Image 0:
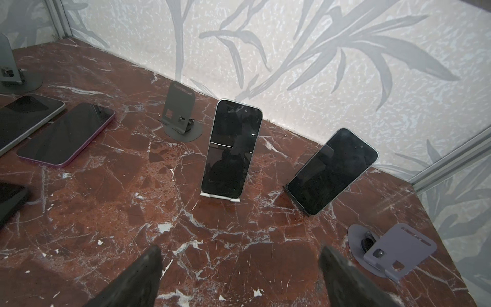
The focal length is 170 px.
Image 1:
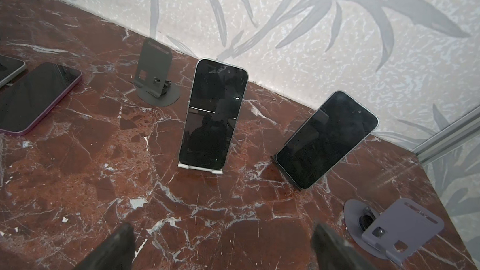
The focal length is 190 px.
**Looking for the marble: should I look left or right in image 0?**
left

